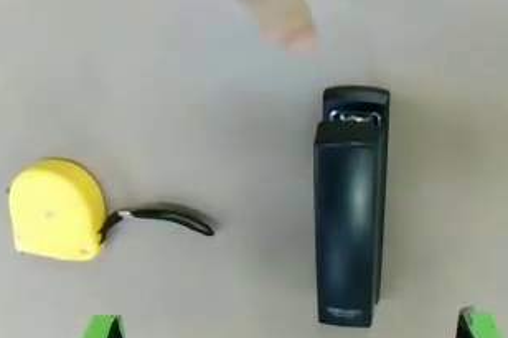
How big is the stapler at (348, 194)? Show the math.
Physical size ≈ 11.8 cm
Endpoints: (342, 325), (354, 86)
Size in the image = √((354 − 342)² + (325 − 86)²) = 239 px
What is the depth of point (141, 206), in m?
0.34
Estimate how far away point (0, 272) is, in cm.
37.9
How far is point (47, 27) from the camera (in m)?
0.31
